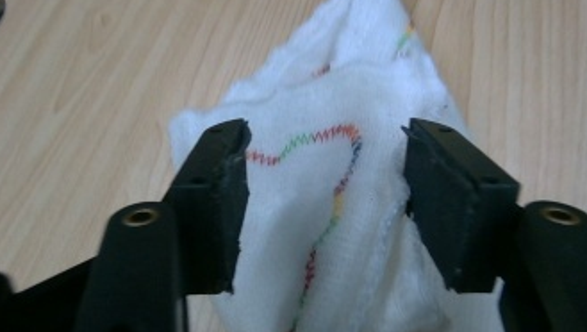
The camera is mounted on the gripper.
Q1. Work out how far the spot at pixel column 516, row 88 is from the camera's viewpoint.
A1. ~166 mm

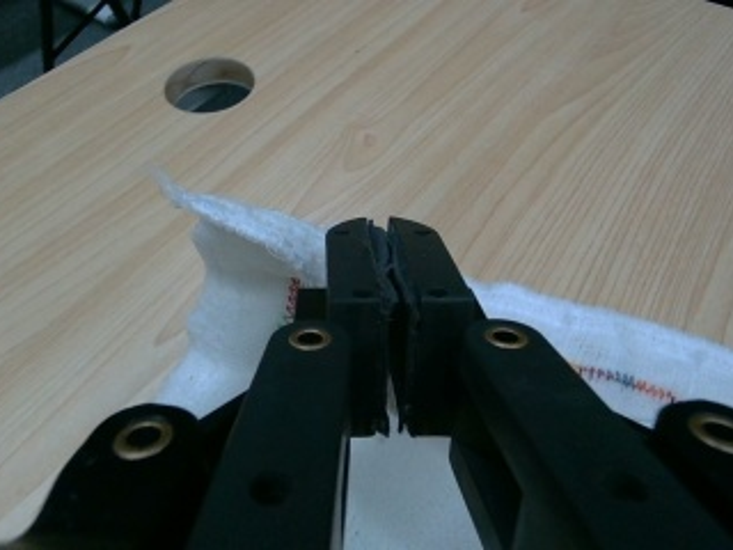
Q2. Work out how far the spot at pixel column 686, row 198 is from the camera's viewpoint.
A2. ~232 mm

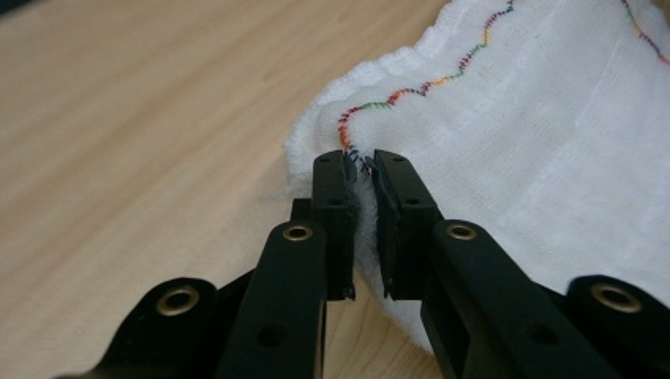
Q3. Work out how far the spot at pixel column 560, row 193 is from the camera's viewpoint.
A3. ~155 mm

